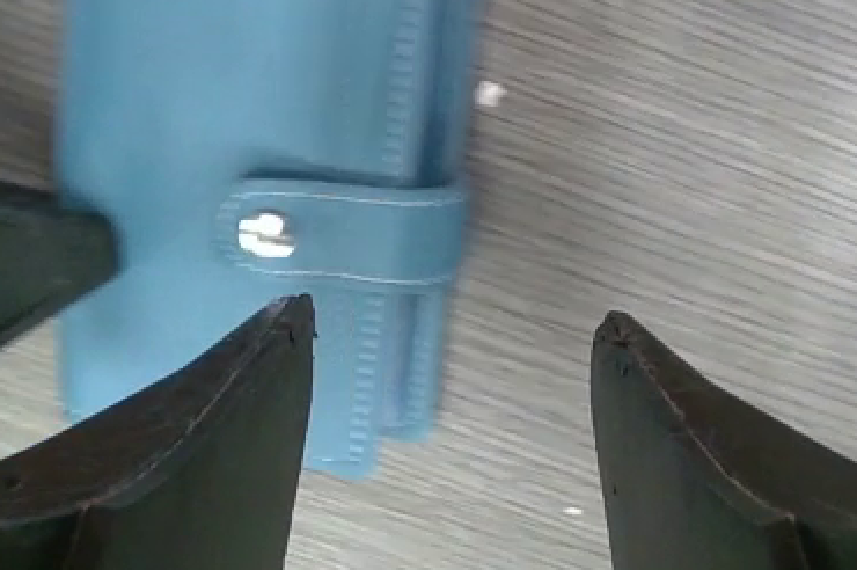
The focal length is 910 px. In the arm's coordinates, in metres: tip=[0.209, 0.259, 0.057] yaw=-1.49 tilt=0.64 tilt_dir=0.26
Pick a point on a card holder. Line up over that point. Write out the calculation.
Card holder: at (267, 91)
Where the gripper would land: (479, 253)
Offset right in the picture ≈ -0.036 m
Offset up in the picture ≈ 0.036 m
Picture right, in the arm's axes = (cos(yaw), sin(yaw)) = (cos(-1.49), sin(-1.49)) = (0.081, -0.997)
Picture up, in the arm's axes = (-sin(yaw), cos(yaw)) = (0.997, 0.081)
Move = offset right × picture right + offset up × picture up = -0.036 × (0.081, -0.997) + 0.036 × (0.997, 0.081) = (0.033, 0.039) m
Goal = tip + move = (0.209, 0.259) + (0.033, 0.039) = (0.242, 0.298) m
Length of the move = √(0.033² + 0.039²) = 0.051 m
Lined up to begin with (within 0.02 m)? 0.051 ≥ 0.02, so no
